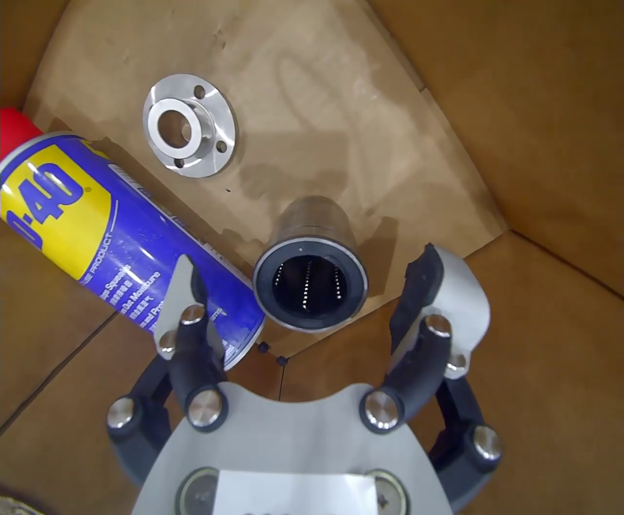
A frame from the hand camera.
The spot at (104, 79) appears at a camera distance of 12.9 cm.
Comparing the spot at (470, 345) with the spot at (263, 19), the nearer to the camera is the spot at (470, 345).
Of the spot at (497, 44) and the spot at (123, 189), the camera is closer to the spot at (497, 44).
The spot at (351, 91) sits 12.5 cm from the camera.
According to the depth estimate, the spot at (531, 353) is 9.8 cm from the camera.
